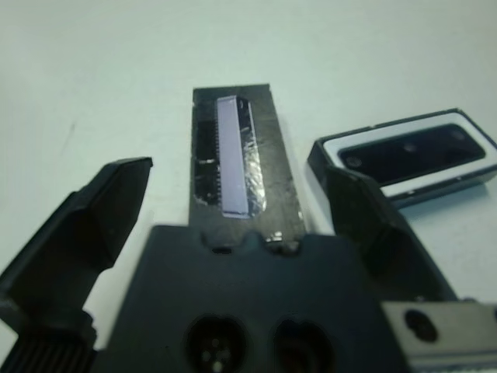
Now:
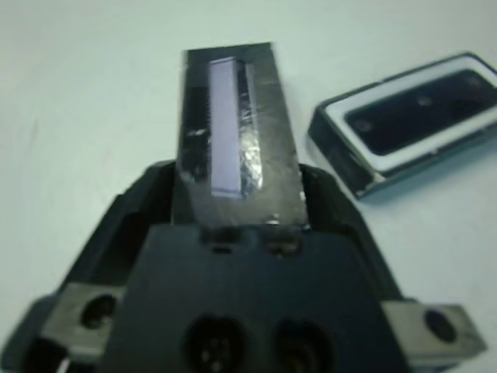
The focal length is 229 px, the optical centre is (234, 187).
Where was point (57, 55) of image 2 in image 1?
[96, 67]
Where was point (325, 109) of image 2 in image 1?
[323, 145]
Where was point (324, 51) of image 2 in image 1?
[331, 94]
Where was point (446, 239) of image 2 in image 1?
hidden
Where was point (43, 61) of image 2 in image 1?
[84, 70]
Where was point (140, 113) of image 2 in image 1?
[163, 127]
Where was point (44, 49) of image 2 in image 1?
[85, 60]
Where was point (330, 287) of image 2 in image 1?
on the gripper
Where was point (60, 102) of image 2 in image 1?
[94, 108]
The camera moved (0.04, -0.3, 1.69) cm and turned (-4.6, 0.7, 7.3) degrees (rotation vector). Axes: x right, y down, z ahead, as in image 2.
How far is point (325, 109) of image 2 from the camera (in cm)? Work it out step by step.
Match in image 1: (323, 145)
Lens distortion: small
Without the rotation = (323, 145) rotated by (4.6, -0.7, -7.3) degrees = (314, 115)
Parallax in x = 314 - 325 = -11 px
Pixels from centre = 314 - 234 = 80 px
Depth = (focal length * move right - pixels from centre * move ahead) / parallax = (229 * 0.04 - 80 * 1.69) / (-11) = (9.16 - 135.2) / (-11) = -126.04 / (-11) = 11.5 cm
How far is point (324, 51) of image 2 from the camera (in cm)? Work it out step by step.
Match in image 1: (331, 94)
Lens distortion: small
Without the rotation = (331, 94) rotated by (4.6, -0.7, -7.3) degrees = (317, 60)
Parallax in y = 60 - 51 = 9 px, too small to triangulate
Estimated depth ≈ 16.6 cm
